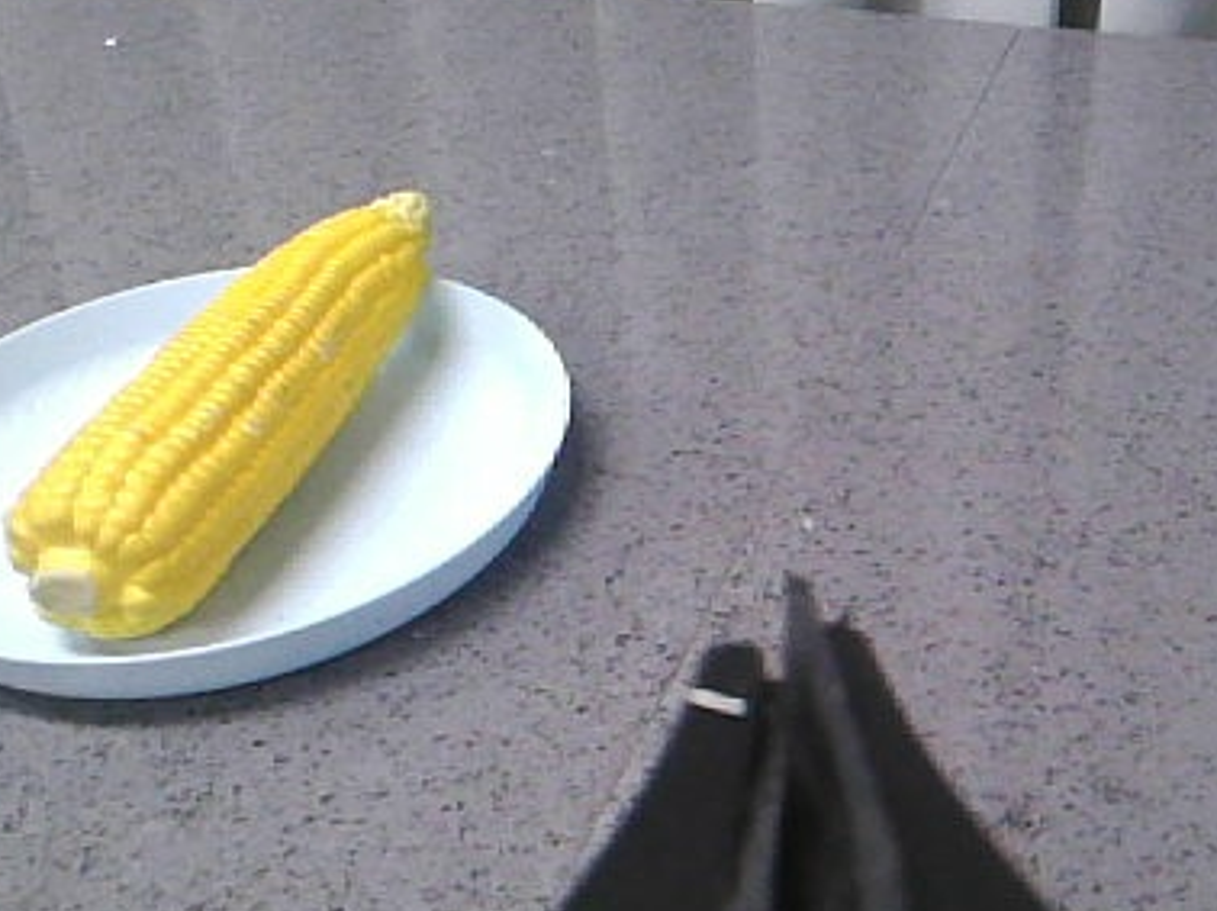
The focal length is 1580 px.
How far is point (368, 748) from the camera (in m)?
0.35
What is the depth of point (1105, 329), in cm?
50.7
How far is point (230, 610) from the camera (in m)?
0.39
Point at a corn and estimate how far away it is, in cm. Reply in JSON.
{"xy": [146, 507], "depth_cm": 36.0}
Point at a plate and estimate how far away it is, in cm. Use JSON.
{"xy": [433, 474], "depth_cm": 43.4}
